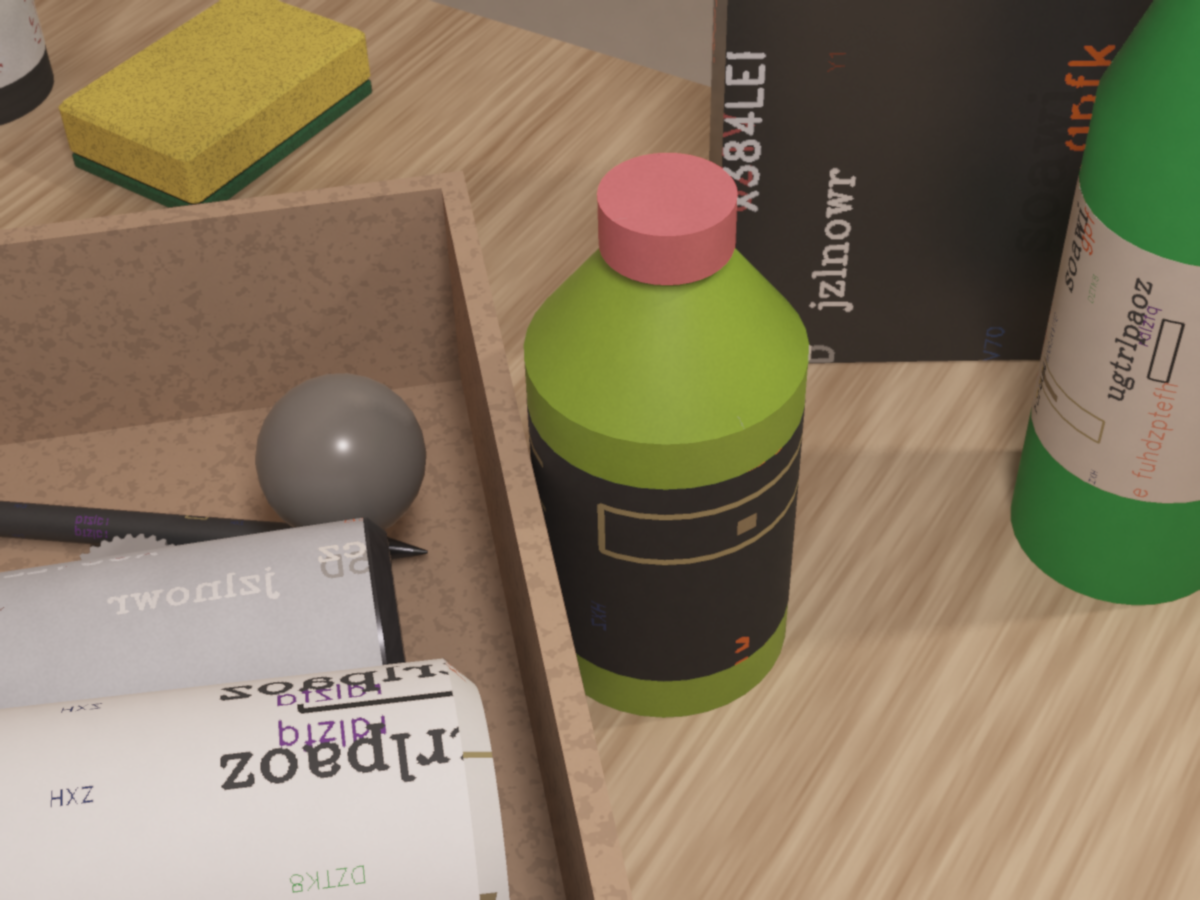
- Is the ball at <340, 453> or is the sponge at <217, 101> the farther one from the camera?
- the sponge
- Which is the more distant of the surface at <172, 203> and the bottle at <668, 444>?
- the surface at <172, 203>
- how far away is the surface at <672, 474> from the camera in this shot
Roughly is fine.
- around 39 centimeters
